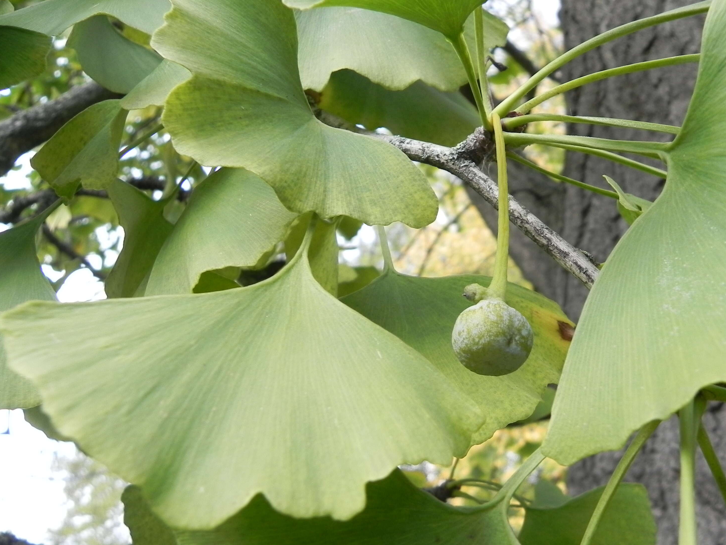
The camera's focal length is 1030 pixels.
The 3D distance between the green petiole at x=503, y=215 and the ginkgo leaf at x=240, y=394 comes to 6.2 centimetres.
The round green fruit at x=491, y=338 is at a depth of 19.4 centimetres.
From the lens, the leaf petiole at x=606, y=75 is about 25.0 centimetres away.
